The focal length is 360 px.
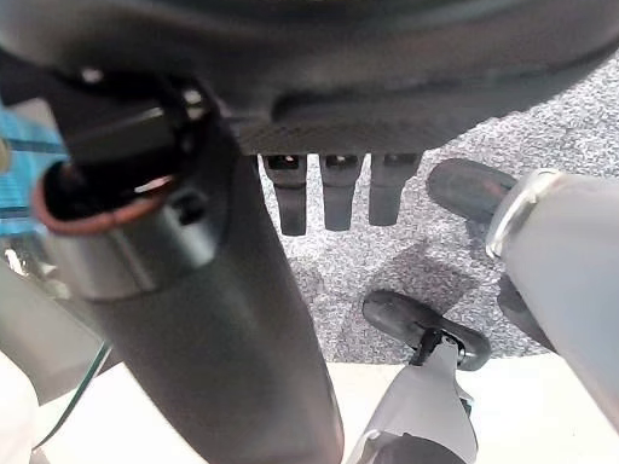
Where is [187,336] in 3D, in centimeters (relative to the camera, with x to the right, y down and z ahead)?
(-2.3, 2.0, 6.9)

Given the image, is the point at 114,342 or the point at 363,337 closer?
the point at 114,342

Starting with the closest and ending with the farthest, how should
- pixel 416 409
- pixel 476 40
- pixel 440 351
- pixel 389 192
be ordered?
pixel 476 40
pixel 389 192
pixel 416 409
pixel 440 351

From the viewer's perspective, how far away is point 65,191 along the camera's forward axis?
2.43 inches

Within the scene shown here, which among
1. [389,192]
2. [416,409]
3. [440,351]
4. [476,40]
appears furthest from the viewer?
[440,351]

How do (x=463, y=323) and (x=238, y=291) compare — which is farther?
(x=463, y=323)

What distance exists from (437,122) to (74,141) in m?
0.060

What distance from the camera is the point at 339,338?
634 mm

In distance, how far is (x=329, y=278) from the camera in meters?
0.626

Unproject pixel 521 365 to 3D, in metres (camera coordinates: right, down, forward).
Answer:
(0.316, 0.199, 0.540)

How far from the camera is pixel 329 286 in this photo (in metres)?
0.628

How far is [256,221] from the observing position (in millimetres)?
70

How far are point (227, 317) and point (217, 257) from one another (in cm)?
1.3

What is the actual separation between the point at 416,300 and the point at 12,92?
57.9cm

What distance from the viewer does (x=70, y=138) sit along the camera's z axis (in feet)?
0.177

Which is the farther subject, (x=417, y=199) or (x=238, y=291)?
(x=417, y=199)

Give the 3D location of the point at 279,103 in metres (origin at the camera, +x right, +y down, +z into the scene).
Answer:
(-0.005, -0.021, 0.062)

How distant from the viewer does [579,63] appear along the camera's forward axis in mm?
59

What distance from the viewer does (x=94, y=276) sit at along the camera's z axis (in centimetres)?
5.9

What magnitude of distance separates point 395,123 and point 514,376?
60.8 cm

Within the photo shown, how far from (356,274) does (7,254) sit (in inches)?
18.10

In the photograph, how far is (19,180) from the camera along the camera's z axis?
1.254 feet

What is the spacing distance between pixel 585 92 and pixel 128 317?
0.607 m
